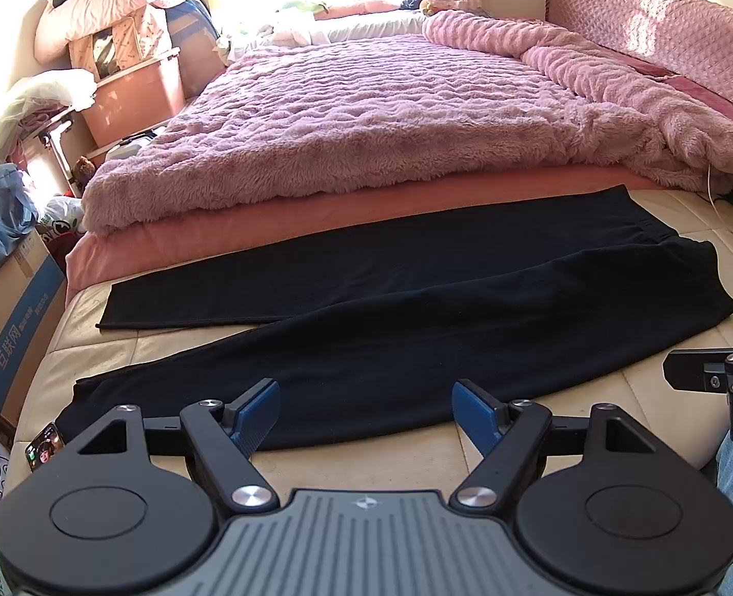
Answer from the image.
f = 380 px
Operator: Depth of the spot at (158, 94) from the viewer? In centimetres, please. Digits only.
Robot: 169.3
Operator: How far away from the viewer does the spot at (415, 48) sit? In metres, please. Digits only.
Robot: 1.687
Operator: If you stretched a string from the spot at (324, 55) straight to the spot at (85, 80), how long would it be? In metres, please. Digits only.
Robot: 1.202
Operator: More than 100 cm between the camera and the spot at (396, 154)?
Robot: No
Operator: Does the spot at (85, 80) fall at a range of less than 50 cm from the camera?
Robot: No
